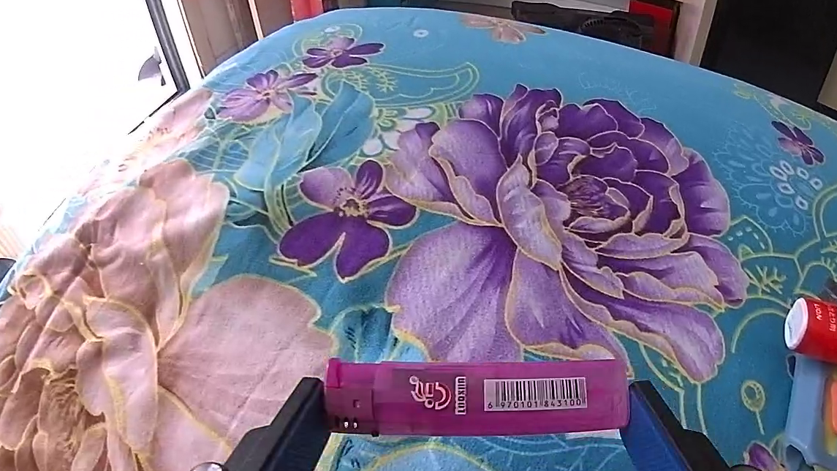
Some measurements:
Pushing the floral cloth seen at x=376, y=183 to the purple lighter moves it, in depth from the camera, closer
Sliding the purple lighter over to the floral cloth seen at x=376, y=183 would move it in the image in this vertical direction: up.
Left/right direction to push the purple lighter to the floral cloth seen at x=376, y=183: left.
